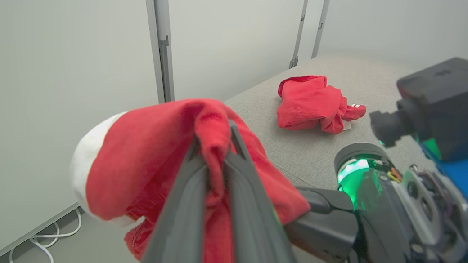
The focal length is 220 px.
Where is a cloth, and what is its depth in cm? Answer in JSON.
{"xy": [313, 106], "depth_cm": 43.5}
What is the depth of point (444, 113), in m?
0.075
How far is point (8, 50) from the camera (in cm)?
42.2
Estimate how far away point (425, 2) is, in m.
0.952
